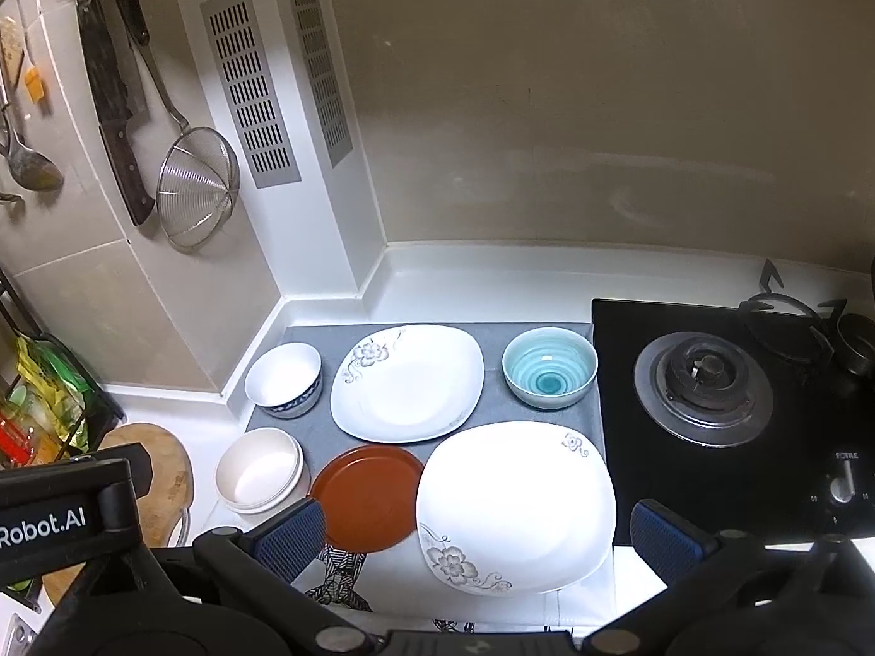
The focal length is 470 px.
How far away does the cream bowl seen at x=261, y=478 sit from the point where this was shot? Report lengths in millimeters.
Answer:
About 545 millimeters from the camera.
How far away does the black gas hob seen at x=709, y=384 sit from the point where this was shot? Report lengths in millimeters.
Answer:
About 551 millimeters from the camera.
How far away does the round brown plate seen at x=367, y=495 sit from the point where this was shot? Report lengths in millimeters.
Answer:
About 526 millimeters from the camera.
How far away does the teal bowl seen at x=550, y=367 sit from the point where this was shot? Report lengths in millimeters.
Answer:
About 627 millimeters from the camera.
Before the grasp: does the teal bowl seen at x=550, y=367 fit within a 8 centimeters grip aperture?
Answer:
No.
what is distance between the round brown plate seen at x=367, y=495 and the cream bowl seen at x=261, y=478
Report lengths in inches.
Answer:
About 5.8 inches apart.
